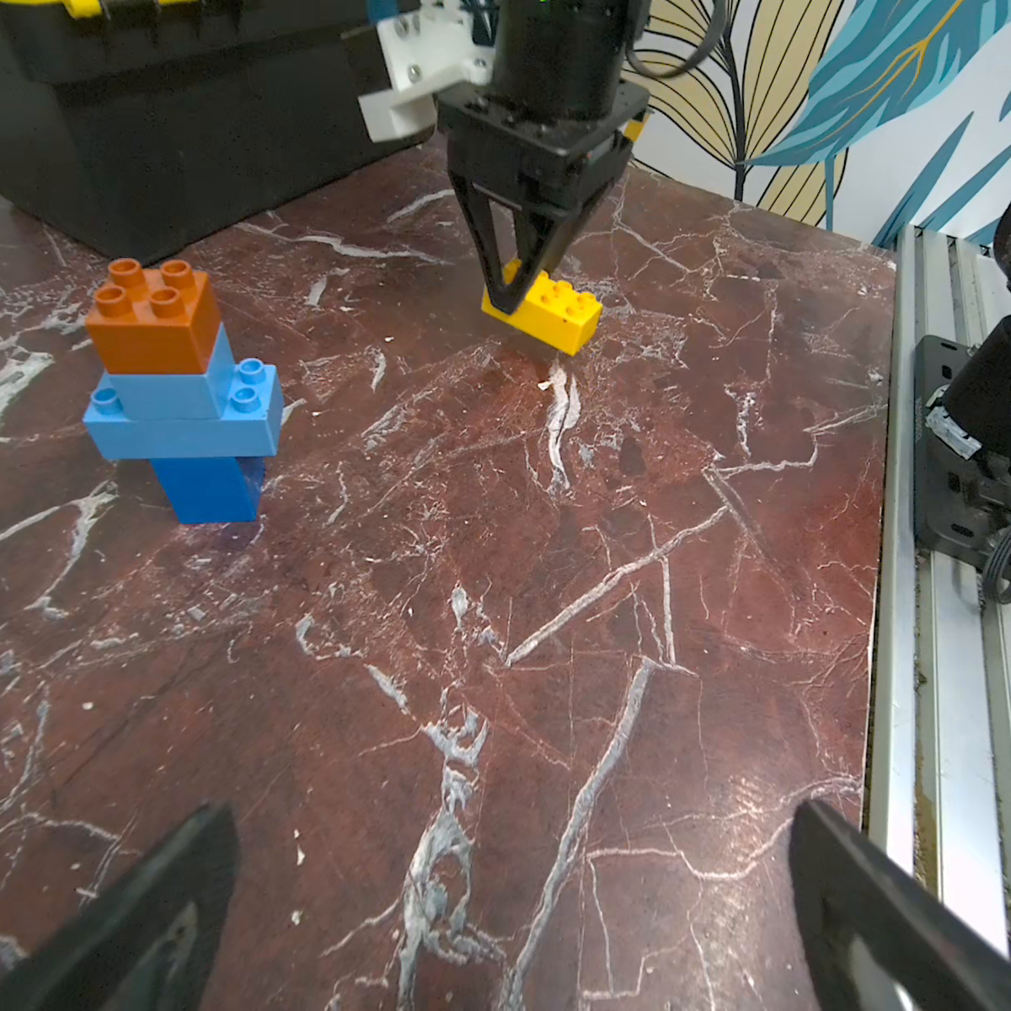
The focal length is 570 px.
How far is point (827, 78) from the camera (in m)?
0.52
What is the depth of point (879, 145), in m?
0.53
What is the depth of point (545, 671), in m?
0.23
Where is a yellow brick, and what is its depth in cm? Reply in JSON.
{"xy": [556, 313], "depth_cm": 32.5}
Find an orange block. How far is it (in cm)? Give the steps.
Location: (152, 321)
Edges: (153, 270), (153, 373)
Apparent size = 373 − 270 = 103 px
Real size ≈ 3.4 cm
Depth = focal length × real size / apparent size = 570 × 3.4 / 103 = 18.8 cm
